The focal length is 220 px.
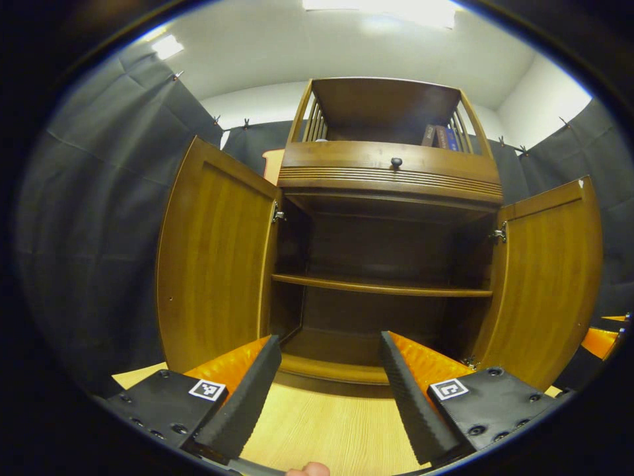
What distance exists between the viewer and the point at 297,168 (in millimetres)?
494

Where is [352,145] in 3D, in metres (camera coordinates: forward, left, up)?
(0.474, -0.085, 0.263)

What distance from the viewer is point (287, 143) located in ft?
1.729

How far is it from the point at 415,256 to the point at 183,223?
0.729 metres

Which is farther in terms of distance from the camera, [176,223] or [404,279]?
[404,279]

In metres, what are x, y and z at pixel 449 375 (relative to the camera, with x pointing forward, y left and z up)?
(0.067, -0.065, -0.078)

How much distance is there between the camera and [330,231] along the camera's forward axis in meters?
0.789

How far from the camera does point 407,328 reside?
0.702 meters

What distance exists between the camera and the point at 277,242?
48.7 cm

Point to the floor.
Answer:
[330, 430]

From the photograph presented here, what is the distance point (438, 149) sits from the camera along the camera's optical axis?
1.357 feet

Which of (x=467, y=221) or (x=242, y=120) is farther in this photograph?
(x=242, y=120)

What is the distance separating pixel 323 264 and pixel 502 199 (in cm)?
64.6

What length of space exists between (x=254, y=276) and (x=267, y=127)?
1.161 metres

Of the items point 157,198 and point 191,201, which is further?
point 157,198

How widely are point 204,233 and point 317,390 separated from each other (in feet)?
1.697

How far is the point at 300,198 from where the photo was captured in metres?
0.522

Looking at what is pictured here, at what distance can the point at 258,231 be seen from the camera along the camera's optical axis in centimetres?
40.3

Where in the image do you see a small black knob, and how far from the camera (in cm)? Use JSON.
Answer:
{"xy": [396, 162], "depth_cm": 41.7}
